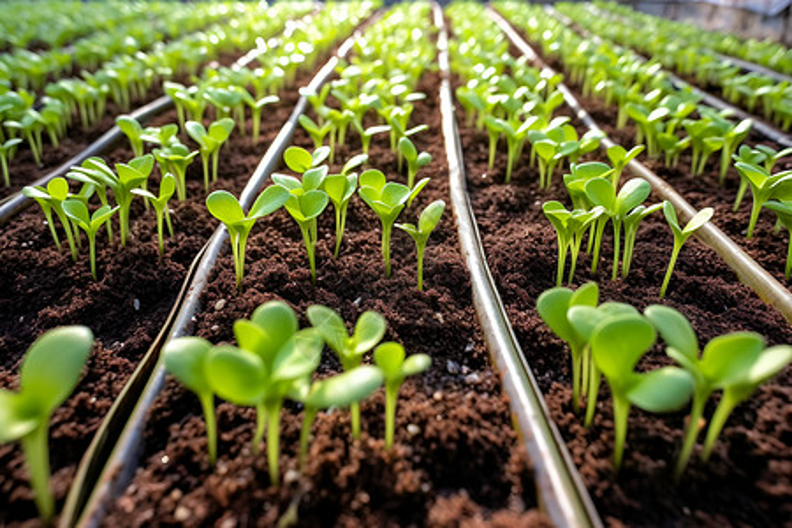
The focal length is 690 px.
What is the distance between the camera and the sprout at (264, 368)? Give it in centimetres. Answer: It's 22.7 centimetres away.
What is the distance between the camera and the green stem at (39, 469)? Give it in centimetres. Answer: It's 21.8 centimetres away.
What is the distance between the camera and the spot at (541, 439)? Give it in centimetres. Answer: It's 25.2 centimetres away.
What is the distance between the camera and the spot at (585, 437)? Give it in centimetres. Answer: It's 27.1 centimetres away.
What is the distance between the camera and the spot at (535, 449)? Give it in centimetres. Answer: It's 24.9 centimetres away.
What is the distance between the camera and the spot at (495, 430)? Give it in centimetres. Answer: It's 27.0 centimetres away.
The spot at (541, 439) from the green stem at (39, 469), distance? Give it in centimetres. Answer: Somewhere around 16.8 centimetres.
